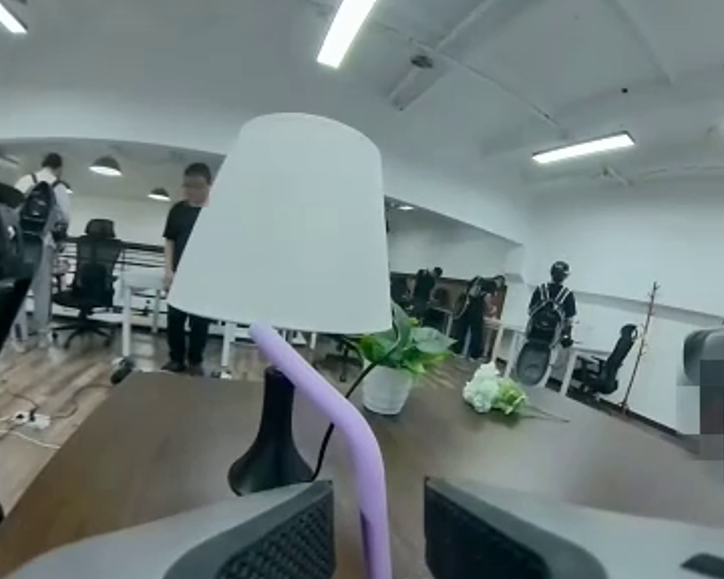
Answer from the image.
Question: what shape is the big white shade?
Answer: it's a tapered cone with the top cut off, wider at the bottom.

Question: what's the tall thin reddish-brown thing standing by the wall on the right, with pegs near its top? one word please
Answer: rack

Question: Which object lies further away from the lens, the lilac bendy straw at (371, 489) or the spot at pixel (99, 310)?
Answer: the spot at pixel (99, 310)

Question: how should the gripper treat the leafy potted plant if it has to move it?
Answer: hold the pot gently, keep it upright

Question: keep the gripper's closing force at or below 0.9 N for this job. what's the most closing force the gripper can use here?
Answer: the gripper can use at most 0.9 N.

